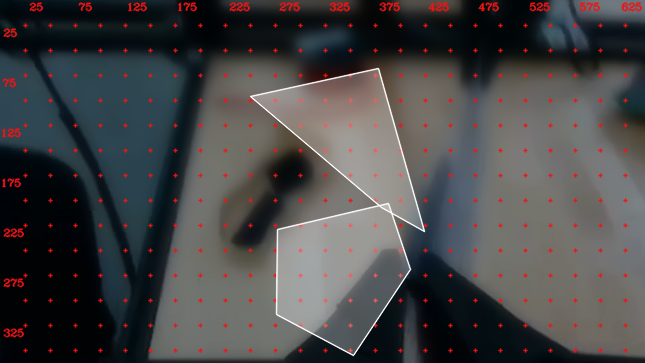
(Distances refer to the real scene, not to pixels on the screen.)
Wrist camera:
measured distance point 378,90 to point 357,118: 2 inches
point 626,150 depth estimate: 17 inches
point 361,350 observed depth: 2 inches
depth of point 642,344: 12 inches
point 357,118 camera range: 18 inches
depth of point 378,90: 19 inches
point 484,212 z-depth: 15 inches
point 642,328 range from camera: 12 inches
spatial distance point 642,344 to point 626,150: 8 inches
